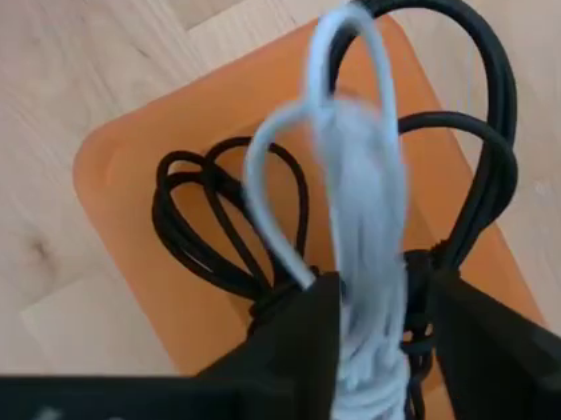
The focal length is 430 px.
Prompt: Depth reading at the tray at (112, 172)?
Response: about 213 mm

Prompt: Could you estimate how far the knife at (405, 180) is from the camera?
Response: I don't see the knife anywhere in the frame.

